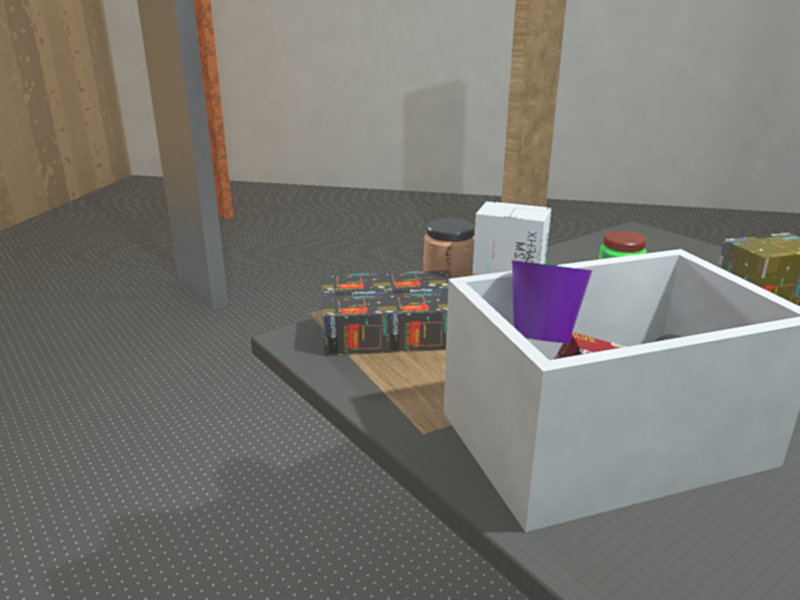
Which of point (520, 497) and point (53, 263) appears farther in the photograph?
point (53, 263)

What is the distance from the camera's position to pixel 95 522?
1.59 m

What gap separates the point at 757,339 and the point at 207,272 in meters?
2.28

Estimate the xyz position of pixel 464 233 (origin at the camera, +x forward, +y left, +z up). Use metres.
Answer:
(1.002, -0.098, 0.101)

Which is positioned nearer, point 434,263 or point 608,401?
point 608,401

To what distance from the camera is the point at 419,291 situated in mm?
944

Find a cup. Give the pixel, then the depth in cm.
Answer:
[547,300], 65.0 cm

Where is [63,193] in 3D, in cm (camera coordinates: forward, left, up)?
(402.2, 205.6, 65.1)

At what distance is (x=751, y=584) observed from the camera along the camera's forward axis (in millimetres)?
548

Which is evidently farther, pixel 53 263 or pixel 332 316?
pixel 53 263

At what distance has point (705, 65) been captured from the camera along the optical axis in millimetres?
3712

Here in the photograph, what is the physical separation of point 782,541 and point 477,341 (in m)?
0.33

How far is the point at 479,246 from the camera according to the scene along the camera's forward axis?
0.94 metres

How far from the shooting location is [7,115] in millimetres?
3542

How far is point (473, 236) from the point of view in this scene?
102.2 cm

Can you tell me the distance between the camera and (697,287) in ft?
2.47

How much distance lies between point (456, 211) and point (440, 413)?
323.7 cm

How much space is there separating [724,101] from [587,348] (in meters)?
3.71
